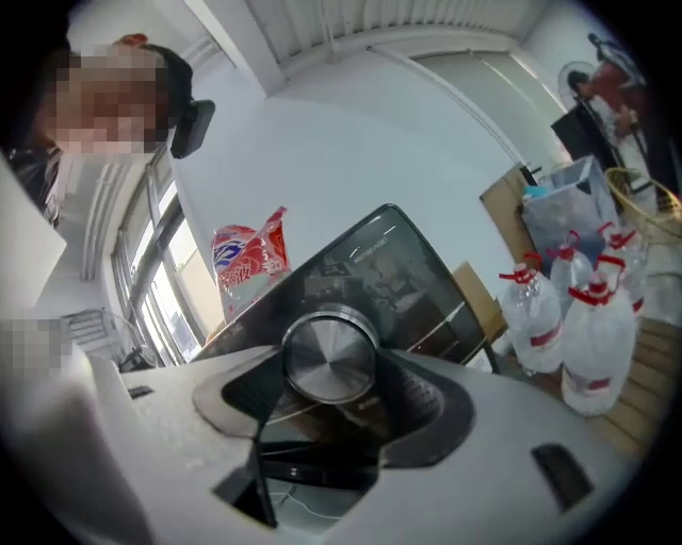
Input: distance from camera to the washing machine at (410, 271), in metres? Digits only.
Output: 0.114
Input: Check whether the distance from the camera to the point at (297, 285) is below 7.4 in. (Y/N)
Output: Y
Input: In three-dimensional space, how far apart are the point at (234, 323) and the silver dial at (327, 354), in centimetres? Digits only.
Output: 7.8
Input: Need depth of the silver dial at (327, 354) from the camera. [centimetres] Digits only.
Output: 9.0
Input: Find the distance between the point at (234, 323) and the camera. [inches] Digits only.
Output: 4.4
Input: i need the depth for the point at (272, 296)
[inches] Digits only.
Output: 4.3
